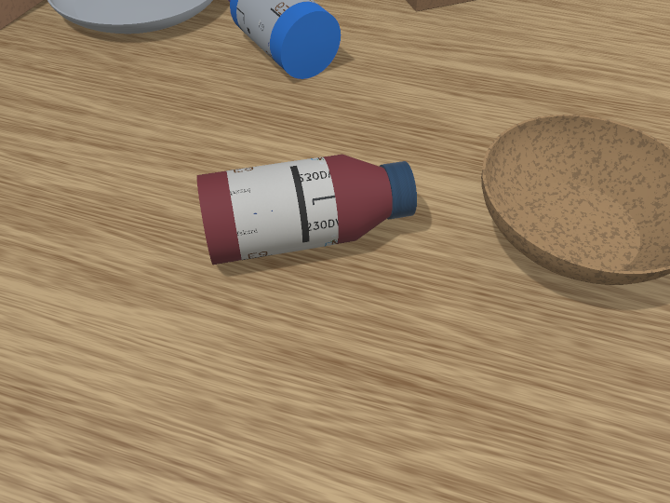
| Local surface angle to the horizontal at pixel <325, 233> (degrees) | 87 degrees |
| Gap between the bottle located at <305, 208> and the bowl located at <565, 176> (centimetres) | 3.4 cm |
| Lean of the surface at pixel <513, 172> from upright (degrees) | 45 degrees |
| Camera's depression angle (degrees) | 51 degrees |
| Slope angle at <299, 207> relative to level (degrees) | 46 degrees |
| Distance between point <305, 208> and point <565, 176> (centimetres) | 16.3 cm |
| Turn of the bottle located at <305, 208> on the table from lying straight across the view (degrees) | 13 degrees |
